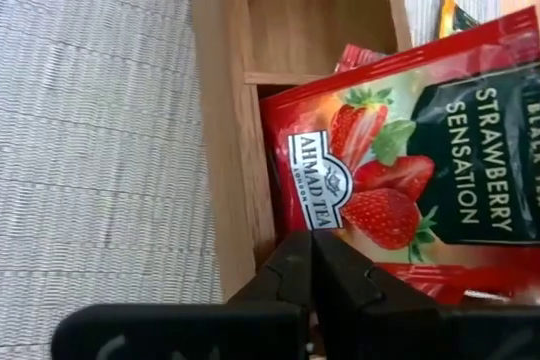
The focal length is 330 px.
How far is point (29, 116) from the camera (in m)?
0.116
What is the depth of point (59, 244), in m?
0.115
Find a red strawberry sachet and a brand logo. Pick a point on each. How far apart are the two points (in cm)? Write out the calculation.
Red strawberry sachet: at (406, 170), depth: about 8.9 cm
Brand logo: at (315, 182), depth: about 10.3 cm
Difference across the image: about 2.4 cm
Depth difference = 10.3 - 8.9 = 1.4 cm
Total distance = sqrt(difference across the image^2 + depth difference^2) = sqrt(2.4^2 + 1.4^2) = 2.8 cm
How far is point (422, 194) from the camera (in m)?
0.087
